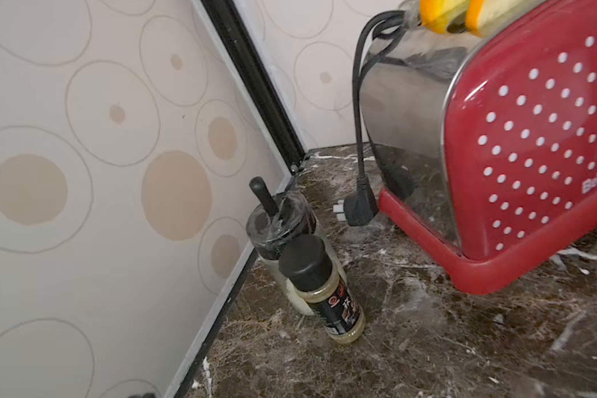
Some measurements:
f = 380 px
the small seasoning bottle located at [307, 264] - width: 37 mm
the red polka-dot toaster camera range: 265 mm
